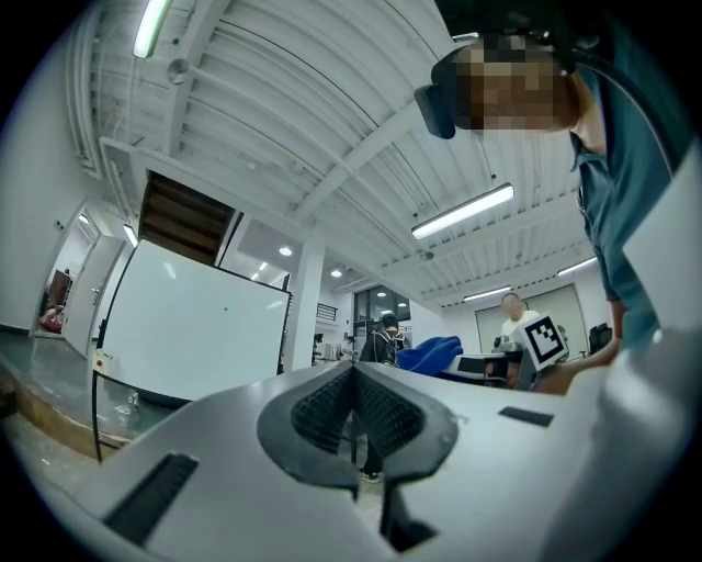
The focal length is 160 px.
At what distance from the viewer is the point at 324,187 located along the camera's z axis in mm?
1570

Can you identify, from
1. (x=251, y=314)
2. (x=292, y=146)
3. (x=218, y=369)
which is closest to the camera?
(x=218, y=369)

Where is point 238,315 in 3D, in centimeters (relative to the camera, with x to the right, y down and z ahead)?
(-71.2, 22.1, 91.8)

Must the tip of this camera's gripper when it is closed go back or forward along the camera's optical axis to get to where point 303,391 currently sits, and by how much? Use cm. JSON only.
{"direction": "back", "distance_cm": 4.1}

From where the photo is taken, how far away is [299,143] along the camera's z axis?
123.3 centimetres

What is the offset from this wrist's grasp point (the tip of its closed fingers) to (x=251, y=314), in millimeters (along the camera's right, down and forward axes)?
(-663, 169, 874)

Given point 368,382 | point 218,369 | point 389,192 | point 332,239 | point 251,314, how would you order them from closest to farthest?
point 368,382, point 218,369, point 251,314, point 389,192, point 332,239

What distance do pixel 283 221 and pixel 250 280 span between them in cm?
101.1

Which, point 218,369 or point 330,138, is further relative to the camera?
point 330,138

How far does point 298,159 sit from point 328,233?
0.993 m

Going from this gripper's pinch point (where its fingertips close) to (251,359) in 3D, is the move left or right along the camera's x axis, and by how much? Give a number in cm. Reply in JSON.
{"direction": "left", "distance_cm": 64.3}

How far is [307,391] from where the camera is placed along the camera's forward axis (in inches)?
2.73

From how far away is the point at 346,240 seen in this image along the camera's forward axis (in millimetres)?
2389

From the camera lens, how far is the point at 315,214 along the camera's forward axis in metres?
2.023

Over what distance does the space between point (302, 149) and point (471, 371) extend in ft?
6.111

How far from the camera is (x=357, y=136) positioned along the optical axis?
1205 mm

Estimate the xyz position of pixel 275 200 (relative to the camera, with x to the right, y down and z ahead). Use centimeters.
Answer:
(-86.0, -92.0, 168.8)

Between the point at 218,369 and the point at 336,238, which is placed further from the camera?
the point at 336,238

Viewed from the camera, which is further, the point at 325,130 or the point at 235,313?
the point at 325,130

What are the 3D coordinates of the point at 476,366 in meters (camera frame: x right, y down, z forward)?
(0.165, 0.113, 0.174)

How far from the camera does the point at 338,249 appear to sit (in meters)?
2.230

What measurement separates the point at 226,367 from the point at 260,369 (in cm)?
21.8

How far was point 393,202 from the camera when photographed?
5.973 feet

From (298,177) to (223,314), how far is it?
1.493 metres

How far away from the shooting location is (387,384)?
7.7 centimetres

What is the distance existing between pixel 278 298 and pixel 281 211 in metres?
1.102

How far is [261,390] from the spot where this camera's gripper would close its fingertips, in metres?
0.068
